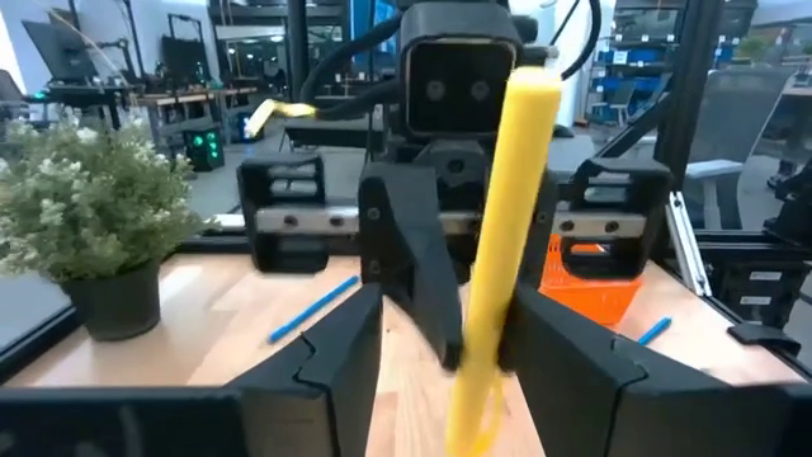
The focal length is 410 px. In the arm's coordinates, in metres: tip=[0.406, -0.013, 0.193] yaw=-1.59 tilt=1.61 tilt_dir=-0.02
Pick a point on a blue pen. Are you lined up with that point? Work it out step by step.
Blue pen: at (308, 312)
Where the gripper would land if lowered vertically: (446, 332)
Gap right in the image: about -0.123 m
Gap up in the image: about 0.318 m
Image right, in the arm's axes = (cos(yaw), sin(yaw)) = (cos(-1.59), sin(-1.59)) = (-0.019, -1.000)
Image up, in the arm's axes = (-sin(yaw), cos(yaw)) = (1.000, -0.019)
Move = gap right * image right + gap up * image up = -0.123 * (-0.019, -1.000) + 0.318 * (1.000, -0.019) = (0.320, 0.117) m
Goal = tip + move = (0.406, -0.013) + (0.320, 0.117) = (0.726, 0.104) m
Length of the move = sqrt(0.320^2 + 0.117^2) = 0.341 m
Lined up (within 0.02 m)? 0.341 >= 0.02, so no
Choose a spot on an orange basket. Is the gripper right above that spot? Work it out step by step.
Orange basket: at (599, 298)
Where the gripper would land if lowered vertically: (446, 332)
Gap right in the image: about 0.188 m
Gap up in the image: about 0.286 m
Image right, in the arm's axes = (cos(yaw), sin(yaw)) = (cos(-1.59), sin(-1.59)) = (-0.019, -1.000)
Image up, in the arm's axes = (-sin(yaw), cos(yaw)) = (1.000, -0.019)
Move = gap right * image right + gap up * image up = 0.188 * (-0.019, -1.000) + 0.286 * (1.000, -0.019) = (0.282, -0.193) m
Goal = tip + move = (0.406, -0.013) + (0.282, -0.193) = (0.688, -0.206) m
Length of the move = sqrt(0.282^2 + (-0.193)^2) = 0.342 m
Lined up (within 0.02 m)? 0.342 >= 0.02, so no
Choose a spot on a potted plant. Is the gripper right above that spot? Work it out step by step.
Potted plant: at (97, 216)
Where the gripper would land if lowered vertically: (446, 332)
Gap right in the image: about -0.269 m
Gap up in the image: about 0.226 m
Image right, in the arm's axes = (cos(yaw), sin(yaw)) = (cos(-1.59), sin(-1.59)) = (-0.019, -1.000)
Image up, in the arm's axes = (-sin(yaw), cos(yaw)) = (1.000, -0.019)
Move = gap right * image right + gap up * image up = -0.269 * (-0.019, -1.000) + 0.226 * (1.000, -0.019) = (0.231, 0.265) m
Goal = tip + move = (0.406, -0.013) + (0.231, 0.265) = (0.637, 0.252) m
Length of the move = sqrt(0.231^2 + 0.265^2) = 0.352 m
Lined up (within 0.02 m)? 0.352 >= 0.02, so no
